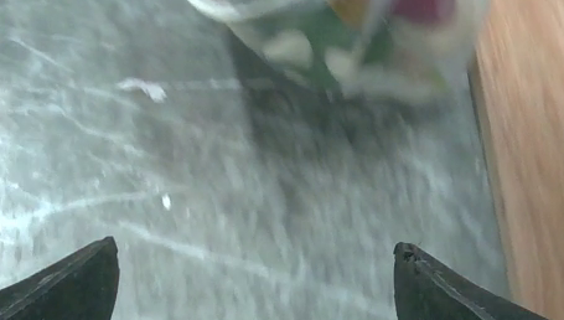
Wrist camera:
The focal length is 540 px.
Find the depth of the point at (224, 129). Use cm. Approx. 37.4 cm.
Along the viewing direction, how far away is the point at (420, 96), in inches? Approx. 15.1 in.
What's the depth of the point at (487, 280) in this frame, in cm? Approx. 36.9 cm.
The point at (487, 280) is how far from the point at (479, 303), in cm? Approx. 29.6 cm.
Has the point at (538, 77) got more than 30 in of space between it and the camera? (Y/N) N.
